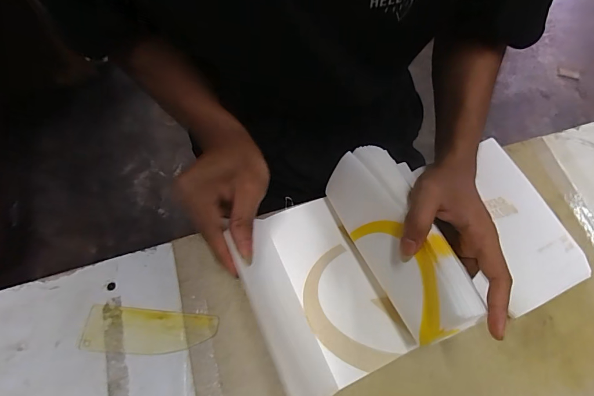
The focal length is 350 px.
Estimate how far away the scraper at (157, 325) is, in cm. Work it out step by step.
Endpoints: (86, 321), (213, 335)
Physical span ≈ 12.1 cm
Apparent span = sqrt((213 - 86)^2 + (335 - 321)^2) = 128 px
Depth = focal length * physical span / apparent span = 350 * 12.1 / 128 = 33.1 cm
